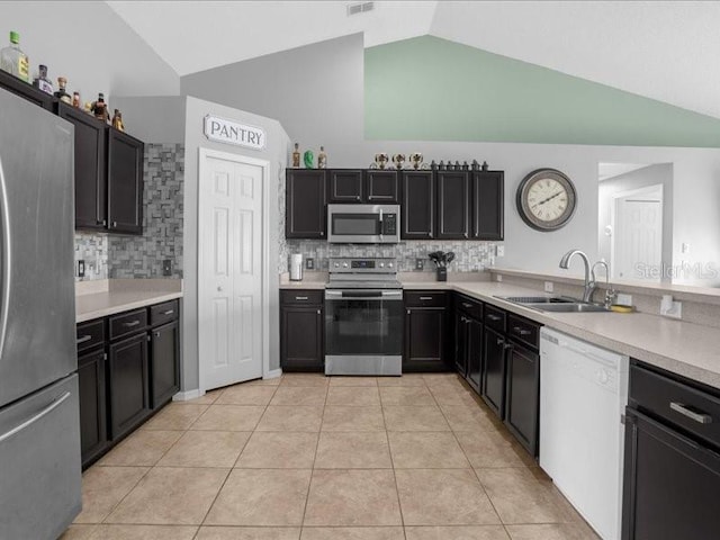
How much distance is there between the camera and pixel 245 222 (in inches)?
150

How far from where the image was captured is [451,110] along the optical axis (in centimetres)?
525

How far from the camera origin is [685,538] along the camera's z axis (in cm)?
122

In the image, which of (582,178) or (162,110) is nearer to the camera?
(162,110)

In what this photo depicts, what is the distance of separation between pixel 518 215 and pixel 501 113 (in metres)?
1.43

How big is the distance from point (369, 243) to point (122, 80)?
295 centimetres

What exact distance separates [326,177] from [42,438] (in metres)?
3.53

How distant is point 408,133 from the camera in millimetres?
5172

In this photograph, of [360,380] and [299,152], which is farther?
[299,152]

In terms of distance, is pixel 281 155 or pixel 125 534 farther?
pixel 281 155

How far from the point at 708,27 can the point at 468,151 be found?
2750 millimetres

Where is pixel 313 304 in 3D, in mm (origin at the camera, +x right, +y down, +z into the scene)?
(-494, 363, 4195)

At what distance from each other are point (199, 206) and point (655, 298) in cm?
340

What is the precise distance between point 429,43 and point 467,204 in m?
2.43

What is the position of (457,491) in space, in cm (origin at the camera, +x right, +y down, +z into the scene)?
(53, 120, 215)

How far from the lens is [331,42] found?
5.03 meters

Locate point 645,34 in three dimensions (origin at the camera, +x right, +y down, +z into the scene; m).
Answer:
(3.28, -2.71, 4.56)

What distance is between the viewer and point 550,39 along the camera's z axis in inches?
194

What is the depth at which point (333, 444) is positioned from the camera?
2.67 meters

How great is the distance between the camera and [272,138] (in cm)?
402

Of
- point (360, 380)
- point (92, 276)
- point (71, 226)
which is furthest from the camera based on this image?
point (360, 380)

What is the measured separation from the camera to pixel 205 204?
350cm

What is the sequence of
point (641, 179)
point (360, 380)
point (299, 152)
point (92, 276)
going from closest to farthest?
point (92, 276) → point (360, 380) → point (299, 152) → point (641, 179)
